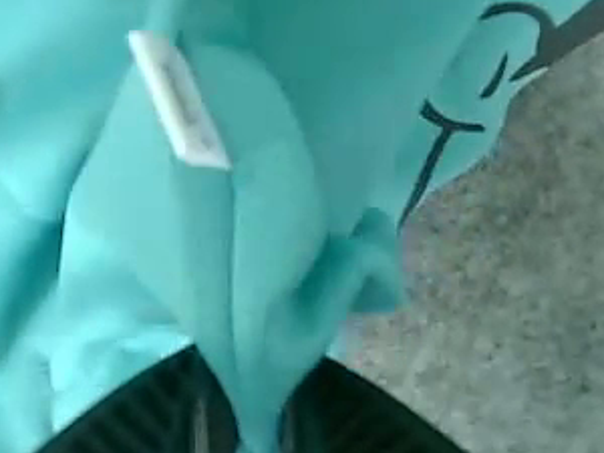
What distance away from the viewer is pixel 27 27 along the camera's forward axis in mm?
187

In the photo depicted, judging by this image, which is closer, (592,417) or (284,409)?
(284,409)

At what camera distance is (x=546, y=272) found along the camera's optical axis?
20.6cm

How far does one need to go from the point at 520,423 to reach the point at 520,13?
0.345 feet

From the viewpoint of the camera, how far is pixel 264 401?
126mm

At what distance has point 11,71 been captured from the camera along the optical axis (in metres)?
0.190

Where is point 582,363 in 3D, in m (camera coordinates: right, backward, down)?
(0.066, -0.215, 0.032)

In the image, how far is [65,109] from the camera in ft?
0.610

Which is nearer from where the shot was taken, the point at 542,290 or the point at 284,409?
the point at 284,409

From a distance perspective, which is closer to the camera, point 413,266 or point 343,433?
point 343,433

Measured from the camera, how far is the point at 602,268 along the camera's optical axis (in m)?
0.206

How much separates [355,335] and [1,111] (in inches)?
3.67

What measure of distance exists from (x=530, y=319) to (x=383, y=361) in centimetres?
3.5

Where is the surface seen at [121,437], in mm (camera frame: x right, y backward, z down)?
(-21, -109, 25)

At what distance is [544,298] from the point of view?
0.209 m

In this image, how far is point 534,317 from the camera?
0.691 feet

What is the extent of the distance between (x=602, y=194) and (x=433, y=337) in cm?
5.0
